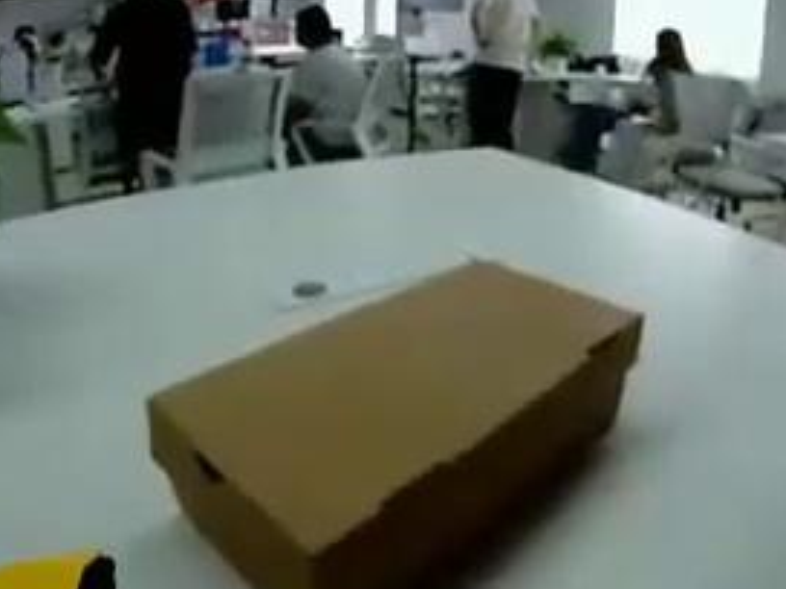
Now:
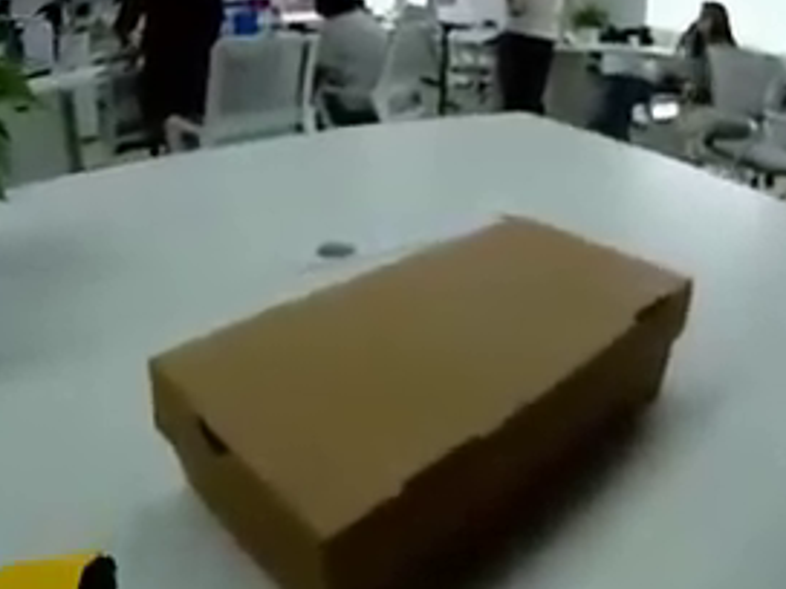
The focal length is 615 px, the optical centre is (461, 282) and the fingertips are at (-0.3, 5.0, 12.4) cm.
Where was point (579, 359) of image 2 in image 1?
[538, 390]
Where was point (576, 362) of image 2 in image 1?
[535, 393]
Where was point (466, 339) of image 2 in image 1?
[435, 376]
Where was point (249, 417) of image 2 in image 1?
[242, 448]
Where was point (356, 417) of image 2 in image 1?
[338, 447]
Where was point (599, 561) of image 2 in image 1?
[564, 575]
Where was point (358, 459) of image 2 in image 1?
[341, 482]
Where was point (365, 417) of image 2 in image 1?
[346, 447]
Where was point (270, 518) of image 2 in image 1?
[261, 538]
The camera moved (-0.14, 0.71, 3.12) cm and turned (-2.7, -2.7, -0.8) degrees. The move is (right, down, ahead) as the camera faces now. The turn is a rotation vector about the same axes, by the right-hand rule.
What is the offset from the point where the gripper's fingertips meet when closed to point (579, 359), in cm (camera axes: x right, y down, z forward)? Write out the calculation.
Match in image 1: (538, 390)
Lens distortion: too large to triangulate
Estimated depth ≈ 30.6 cm
Right of the camera = (x − centre x) × depth ÷ focal length = (579 − 461) × 30.6 ÷ 615 = 5.9 cm
Down from the camera = (y − centre y) × depth ÷ focal length = (359 − 282) × 30.6 ÷ 615 = 3.8 cm
From the fingertips = (right, down, depth) − fingertips = (5.9, 3.8, 30.6) − (-0.3, 5.0, 12.4) = (6.2, -1.2, 18.2) cm
Between the fingers? no
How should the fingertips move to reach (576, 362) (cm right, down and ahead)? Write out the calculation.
Match in image 1: (535, 393)
Lens distortion: too large to triangulate
Estimated depth ≈ 30.4 cm
Right of the camera = (x − centre x) × depth ÷ focal length = (576 − 461) × 30.4 ÷ 615 = 5.7 cm
Down from the camera = (y − centre y) × depth ÷ focal length = (362 − 282) × 30.4 ÷ 615 = 4.0 cm
From the fingertips = (right, down, depth) − fingertips = (5.7, 4.0, 30.4) − (-0.3, 5.0, 12.4) = (6.0, -1.0, 18.0) cm
Between the fingers? no
